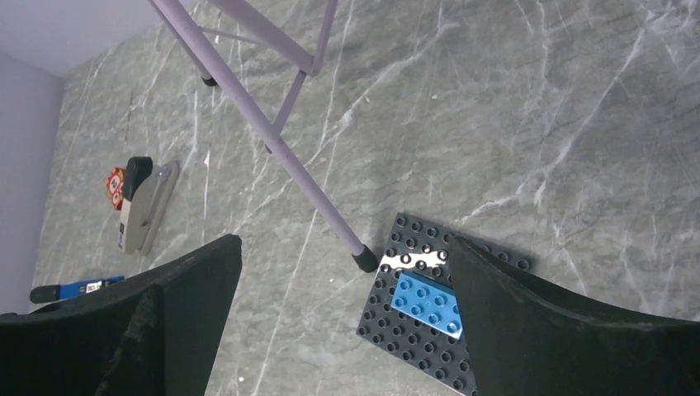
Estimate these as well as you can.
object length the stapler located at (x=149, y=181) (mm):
137
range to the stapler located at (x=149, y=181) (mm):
523
